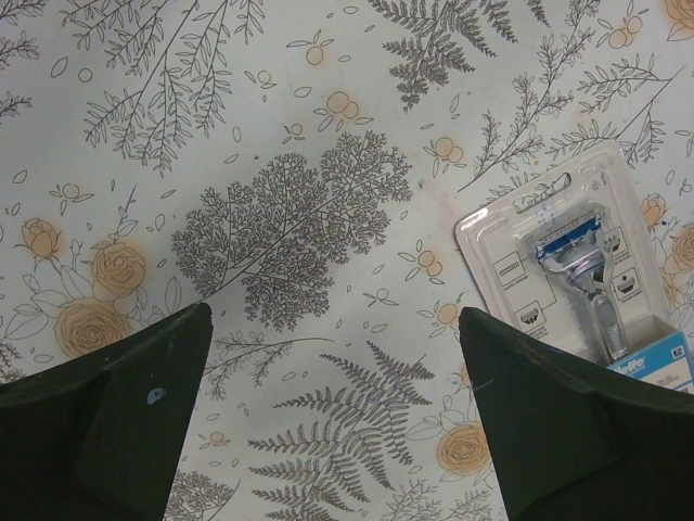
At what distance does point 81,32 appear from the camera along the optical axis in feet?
0.626

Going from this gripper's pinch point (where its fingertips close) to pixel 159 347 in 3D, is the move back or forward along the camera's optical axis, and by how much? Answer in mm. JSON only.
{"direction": "back", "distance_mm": 42}

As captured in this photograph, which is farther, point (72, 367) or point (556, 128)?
point (556, 128)

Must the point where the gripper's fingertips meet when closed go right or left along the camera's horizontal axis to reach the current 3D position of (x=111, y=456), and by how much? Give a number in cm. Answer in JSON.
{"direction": "left", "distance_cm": 4.5}

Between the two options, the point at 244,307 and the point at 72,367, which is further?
the point at 244,307

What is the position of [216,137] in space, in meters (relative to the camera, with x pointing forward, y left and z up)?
(0.209, 0.060, 0.063)

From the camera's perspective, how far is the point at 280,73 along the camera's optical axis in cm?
20.5

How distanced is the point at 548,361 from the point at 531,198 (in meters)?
0.167

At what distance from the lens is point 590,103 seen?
0.225 m

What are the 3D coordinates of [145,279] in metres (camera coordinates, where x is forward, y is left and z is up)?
(0.224, 0.102, -0.008)

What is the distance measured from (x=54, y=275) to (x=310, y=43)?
175 millimetres

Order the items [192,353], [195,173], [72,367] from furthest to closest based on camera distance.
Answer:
[195,173] > [192,353] > [72,367]

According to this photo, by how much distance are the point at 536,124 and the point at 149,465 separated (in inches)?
9.09

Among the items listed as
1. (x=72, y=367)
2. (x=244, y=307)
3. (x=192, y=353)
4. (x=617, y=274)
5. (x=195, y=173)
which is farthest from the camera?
(x=617, y=274)

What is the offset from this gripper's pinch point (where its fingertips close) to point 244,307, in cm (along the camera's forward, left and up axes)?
(8.5, 5.0, -0.6)

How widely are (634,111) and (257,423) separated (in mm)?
278

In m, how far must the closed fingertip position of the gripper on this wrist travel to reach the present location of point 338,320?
0.095

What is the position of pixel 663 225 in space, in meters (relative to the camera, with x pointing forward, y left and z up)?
(0.250, -0.193, 0.023)

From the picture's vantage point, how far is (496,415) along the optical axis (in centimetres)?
11.6

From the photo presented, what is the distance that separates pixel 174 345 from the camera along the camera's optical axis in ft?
0.383

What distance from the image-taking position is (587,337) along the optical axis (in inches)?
10.40

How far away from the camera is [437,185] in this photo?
22.8cm

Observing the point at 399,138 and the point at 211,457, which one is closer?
the point at 399,138

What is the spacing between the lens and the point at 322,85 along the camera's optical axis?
0.208 meters

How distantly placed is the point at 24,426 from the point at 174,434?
0.061 m

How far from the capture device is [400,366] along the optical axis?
0.255 metres

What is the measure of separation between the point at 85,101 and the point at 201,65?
0.057 metres
